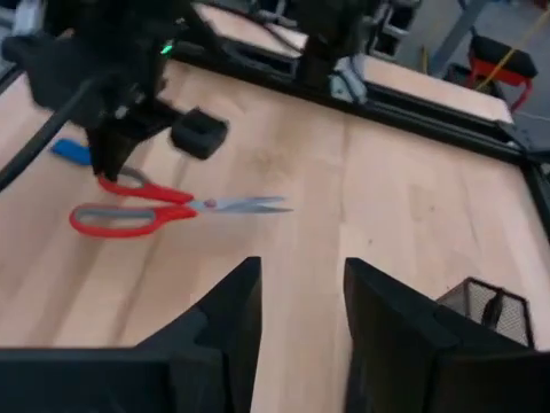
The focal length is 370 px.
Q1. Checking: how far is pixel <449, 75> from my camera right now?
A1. Its depth is about 2324 mm.

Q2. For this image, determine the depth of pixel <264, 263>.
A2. Approximately 377 mm.

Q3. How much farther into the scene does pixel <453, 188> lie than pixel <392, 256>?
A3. Pixel <453, 188> sits 97 mm further back.

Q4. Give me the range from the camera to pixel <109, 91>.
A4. 232 mm or so.

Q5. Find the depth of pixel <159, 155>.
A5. Around 422 mm.

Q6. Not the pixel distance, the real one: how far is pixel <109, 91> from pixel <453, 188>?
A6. ~462 mm

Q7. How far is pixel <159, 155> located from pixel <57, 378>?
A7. I get 411 mm.

